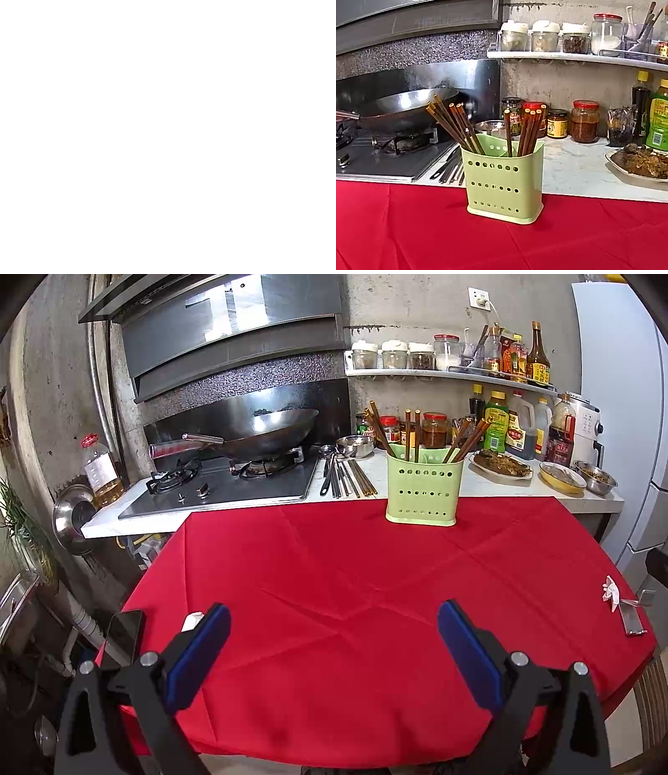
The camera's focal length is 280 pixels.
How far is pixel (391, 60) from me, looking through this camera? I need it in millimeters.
1074
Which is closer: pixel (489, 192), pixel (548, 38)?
pixel (489, 192)
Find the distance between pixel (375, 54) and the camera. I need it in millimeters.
1084
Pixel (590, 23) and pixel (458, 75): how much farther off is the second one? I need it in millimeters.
203
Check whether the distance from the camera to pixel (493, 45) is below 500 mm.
No
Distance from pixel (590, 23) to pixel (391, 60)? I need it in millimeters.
749
